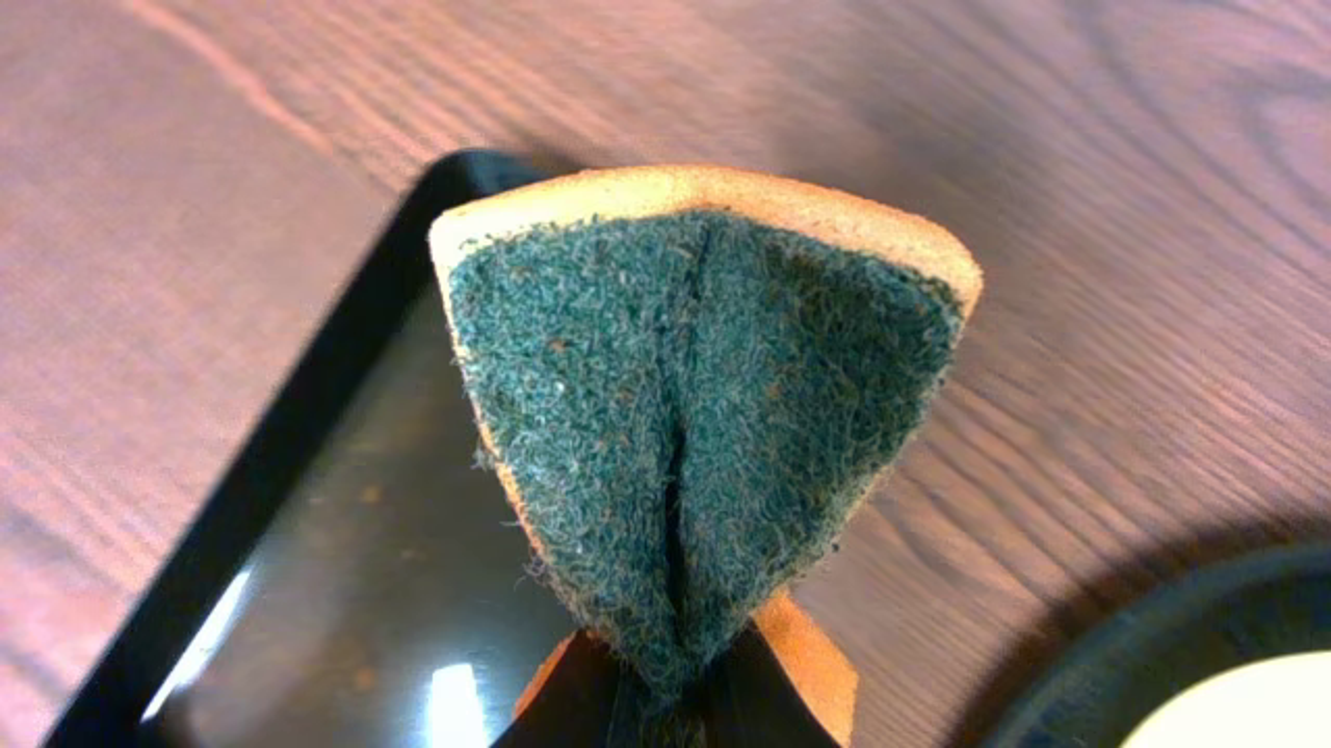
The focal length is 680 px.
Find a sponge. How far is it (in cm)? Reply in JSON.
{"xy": [710, 312], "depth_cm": 6.7}
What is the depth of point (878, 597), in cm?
26.2
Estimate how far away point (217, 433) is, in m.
0.274
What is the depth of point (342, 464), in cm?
26.8
